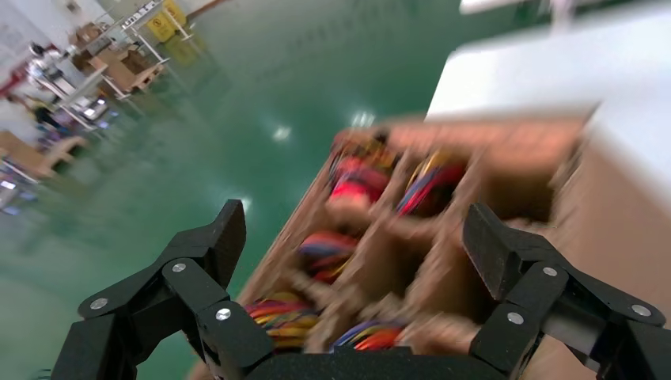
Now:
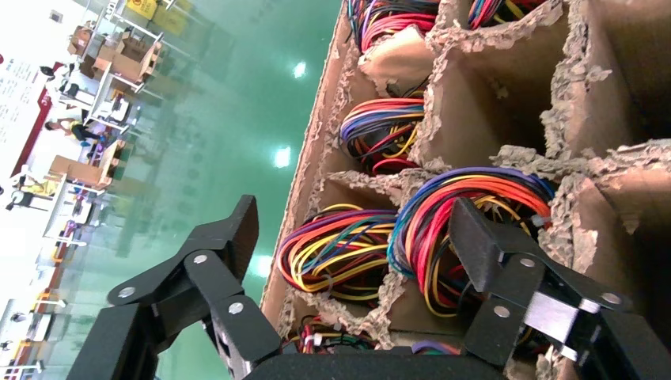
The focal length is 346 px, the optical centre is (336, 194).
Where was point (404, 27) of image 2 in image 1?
[360, 196]
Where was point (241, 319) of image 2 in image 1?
on the gripper
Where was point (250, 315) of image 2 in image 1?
on the gripper
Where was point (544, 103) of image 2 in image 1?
hidden
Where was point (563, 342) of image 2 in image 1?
on the gripper
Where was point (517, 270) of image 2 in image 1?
on the gripper
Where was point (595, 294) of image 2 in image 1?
on the gripper
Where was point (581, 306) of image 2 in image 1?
on the gripper
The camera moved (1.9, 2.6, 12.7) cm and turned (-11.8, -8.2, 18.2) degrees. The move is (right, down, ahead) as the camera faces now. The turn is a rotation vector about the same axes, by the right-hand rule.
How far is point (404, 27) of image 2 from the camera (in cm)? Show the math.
In image 1: (360, 196)
Lens distortion: small
With the camera's turn undone = (360, 196) rotated by (11.8, 8.2, -18.2) degrees = (399, 108)
Disparity in y = 108 - 27 = 81 px
Pixels from centre = 108 - 194 = -86 px
Depth = (focal length × move down - pixels from centre × move ahead) / disparity = (346 × 2.6 - (-86) × 12.7) / 81 = (899.6 - (-1092.2)) / 81 = 1991.8 / 81 = 24.6 cm
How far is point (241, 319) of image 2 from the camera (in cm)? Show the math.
In image 1: it moves with the camera, so can't triangulate
Depth ≈ 8.8 cm
